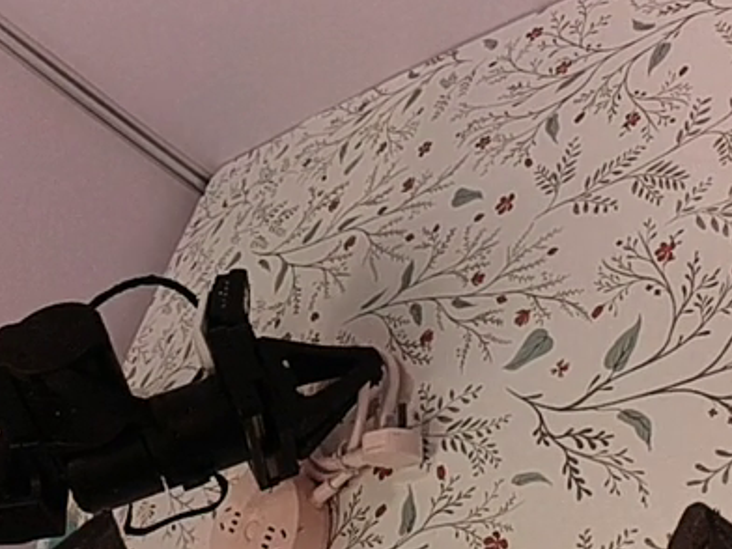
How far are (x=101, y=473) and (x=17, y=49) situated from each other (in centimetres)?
75.6

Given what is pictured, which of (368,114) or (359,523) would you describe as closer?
(359,523)

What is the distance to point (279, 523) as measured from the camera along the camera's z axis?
39.7 centimetres

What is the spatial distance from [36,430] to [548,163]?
1.219 ft

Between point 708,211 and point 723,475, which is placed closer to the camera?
point 723,475

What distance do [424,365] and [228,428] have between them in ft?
0.451

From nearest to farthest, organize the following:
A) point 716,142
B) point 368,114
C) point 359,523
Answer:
point 716,142, point 359,523, point 368,114

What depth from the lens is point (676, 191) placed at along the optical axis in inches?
13.30

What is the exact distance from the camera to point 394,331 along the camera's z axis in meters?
0.461

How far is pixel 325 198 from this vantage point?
25.73 inches

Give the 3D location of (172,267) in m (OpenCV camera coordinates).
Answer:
(-0.278, -0.007, 0.893)

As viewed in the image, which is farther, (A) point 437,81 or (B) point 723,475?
(A) point 437,81

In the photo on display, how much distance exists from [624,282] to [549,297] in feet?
0.164

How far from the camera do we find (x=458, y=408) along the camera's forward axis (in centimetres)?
37.9

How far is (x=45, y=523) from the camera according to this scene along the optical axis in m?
0.320

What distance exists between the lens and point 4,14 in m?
0.784

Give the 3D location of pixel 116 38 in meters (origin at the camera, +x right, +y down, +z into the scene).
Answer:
(-0.339, -0.312, 0.775)

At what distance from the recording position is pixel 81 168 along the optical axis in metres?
0.887

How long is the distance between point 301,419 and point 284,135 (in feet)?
1.846

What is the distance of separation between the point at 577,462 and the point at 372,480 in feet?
0.477

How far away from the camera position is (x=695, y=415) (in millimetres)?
267

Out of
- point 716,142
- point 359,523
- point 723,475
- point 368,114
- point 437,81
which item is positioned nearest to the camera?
point 723,475

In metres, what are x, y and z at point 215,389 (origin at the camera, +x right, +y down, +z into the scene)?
(-0.087, 0.067, 0.360)
